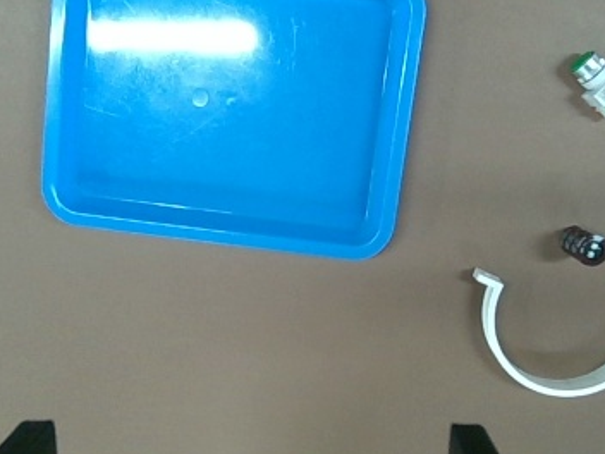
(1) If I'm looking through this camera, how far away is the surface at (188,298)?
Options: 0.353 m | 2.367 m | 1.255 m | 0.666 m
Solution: 0.666 m
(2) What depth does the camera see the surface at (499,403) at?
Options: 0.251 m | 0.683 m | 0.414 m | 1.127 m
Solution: 0.683 m
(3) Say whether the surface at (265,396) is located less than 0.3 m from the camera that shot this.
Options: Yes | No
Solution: No
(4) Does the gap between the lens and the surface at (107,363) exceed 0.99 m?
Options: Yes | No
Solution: No
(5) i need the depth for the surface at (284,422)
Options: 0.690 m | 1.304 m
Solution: 0.690 m
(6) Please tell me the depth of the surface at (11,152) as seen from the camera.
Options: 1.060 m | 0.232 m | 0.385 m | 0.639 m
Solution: 0.639 m
